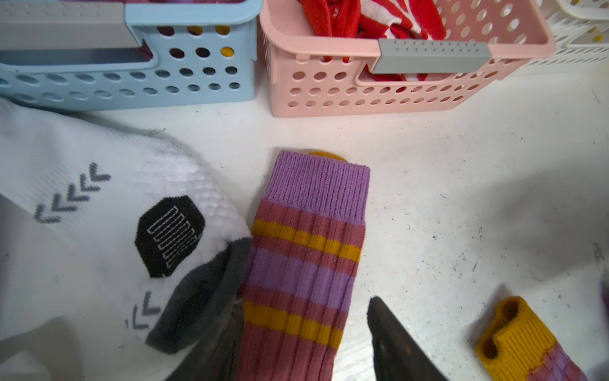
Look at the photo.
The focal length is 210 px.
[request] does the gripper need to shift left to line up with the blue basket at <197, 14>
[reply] yes
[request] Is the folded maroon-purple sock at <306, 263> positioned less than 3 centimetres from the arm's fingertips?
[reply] no
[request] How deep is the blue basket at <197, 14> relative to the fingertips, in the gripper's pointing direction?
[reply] About 6.6 centimetres, forward only.
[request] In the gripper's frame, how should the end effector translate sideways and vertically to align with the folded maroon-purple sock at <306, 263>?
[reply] You'd move 0.2 centimetres right and 2.6 centimetres down.
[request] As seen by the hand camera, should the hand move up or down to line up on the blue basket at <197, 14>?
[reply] Nudge it up.
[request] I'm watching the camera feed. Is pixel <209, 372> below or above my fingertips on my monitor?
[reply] Pixel <209, 372> appears below the fingertips in the picture.
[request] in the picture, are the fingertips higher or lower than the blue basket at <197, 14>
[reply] The fingertips are lower in the picture.
